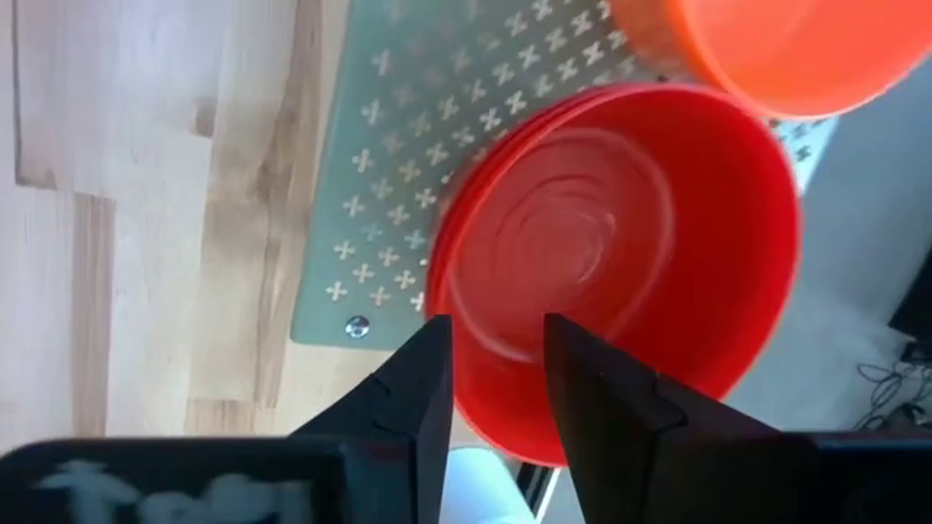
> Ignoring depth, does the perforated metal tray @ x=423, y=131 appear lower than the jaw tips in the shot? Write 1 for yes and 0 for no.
0.
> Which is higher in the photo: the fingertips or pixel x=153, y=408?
In the photo, the fingertips appear higher than pixel x=153, y=408.
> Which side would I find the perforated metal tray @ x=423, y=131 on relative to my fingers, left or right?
It's left for the perforated metal tray @ x=423, y=131.
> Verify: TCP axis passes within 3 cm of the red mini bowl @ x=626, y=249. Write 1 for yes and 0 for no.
0
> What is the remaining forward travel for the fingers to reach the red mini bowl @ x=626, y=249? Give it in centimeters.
8.3 cm more.
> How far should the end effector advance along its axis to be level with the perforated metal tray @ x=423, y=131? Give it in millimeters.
The perforated metal tray @ x=423, y=131 is 74 mm ahead.
